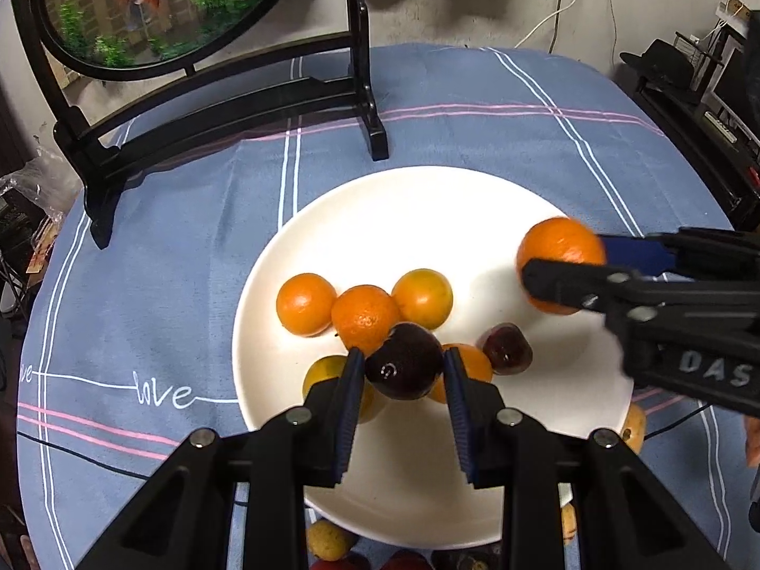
**Question:** Pushing the black stand at [218, 111] leftward: does that bring it nearer the image centre?
1) no
2) yes
**Answer:** 1

**Question:** To bring the black stand at [218, 111] to the middle of the view, should the viewport pan right or left?
1) right
2) left
**Answer:** 2

